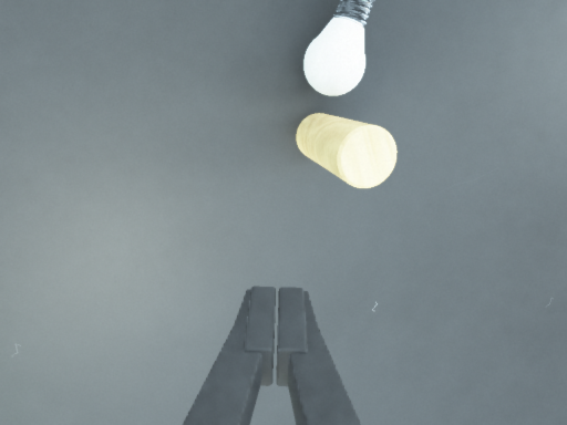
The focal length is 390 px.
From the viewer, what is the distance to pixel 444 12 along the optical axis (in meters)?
0.214

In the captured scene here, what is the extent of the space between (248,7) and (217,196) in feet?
0.326

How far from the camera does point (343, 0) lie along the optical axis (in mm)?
184

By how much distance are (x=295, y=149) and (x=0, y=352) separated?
205 millimetres

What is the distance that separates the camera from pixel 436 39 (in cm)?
21.8

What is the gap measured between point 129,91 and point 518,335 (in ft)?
1.071

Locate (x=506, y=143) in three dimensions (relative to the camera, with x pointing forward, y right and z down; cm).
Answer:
(24.8, 14.3, -4.4)

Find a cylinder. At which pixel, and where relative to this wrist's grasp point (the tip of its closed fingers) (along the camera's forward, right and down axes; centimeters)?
[348, 148], offset (3.2, 2.8, -5.3)

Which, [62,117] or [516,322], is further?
[516,322]

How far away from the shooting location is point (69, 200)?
8.04 inches

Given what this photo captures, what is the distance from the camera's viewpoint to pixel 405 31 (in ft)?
0.700

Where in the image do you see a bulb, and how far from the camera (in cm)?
(339, 50), 18.0 cm

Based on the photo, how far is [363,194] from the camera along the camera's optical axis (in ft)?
0.783

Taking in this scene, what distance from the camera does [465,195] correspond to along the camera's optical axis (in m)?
0.254

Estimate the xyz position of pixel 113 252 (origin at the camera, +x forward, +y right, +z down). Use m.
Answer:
(0.218, -0.096, 0.023)

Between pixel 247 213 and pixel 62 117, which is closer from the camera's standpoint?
pixel 62 117

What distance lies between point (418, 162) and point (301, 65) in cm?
9.3

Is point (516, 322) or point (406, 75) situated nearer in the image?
point (406, 75)

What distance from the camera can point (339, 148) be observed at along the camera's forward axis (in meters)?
0.153
